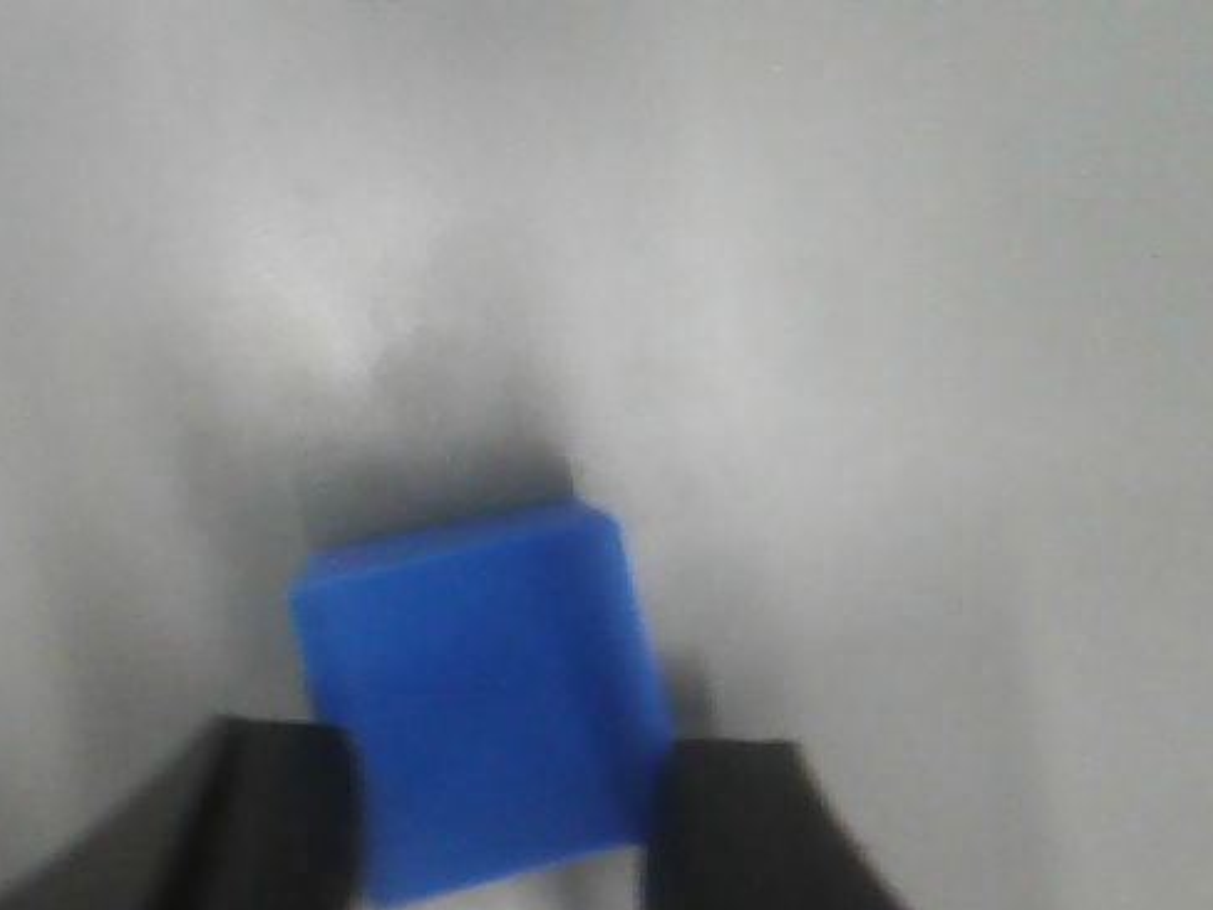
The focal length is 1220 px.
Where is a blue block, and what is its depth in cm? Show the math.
Position in the image: (475, 650)
Edges: (348, 732), (648, 653)
Apparent span = sqrt((648 - 348)^2 + (732 - 653)^2) = 310 px
Real span ≈ 3.1 cm
Depth = focal length * real span / apparent span = 1220 * 3.1 / 310 = 12.2 cm
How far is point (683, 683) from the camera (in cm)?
16.9
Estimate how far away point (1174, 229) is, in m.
0.169
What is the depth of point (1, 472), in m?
0.159
